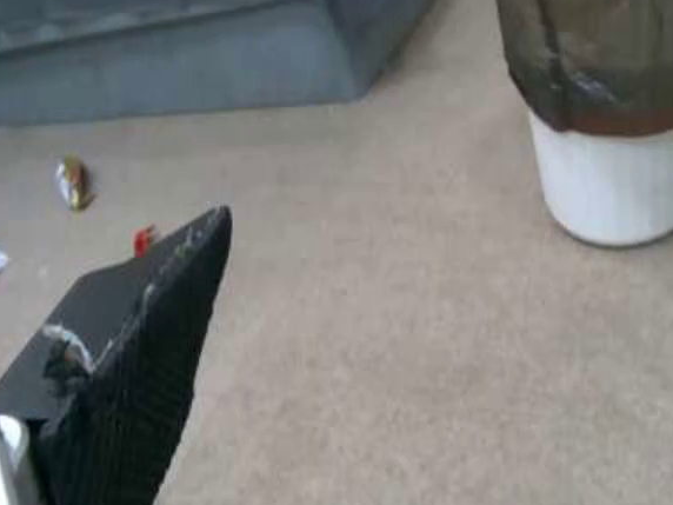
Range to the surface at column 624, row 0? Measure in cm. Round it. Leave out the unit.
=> 49
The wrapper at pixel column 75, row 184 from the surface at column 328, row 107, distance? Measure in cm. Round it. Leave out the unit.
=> 57
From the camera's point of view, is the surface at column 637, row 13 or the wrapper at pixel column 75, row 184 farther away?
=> wrapper at pixel column 75, row 184
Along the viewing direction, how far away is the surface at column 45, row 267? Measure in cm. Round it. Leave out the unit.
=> 116
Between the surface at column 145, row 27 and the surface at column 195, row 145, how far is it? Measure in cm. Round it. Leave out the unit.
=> 24
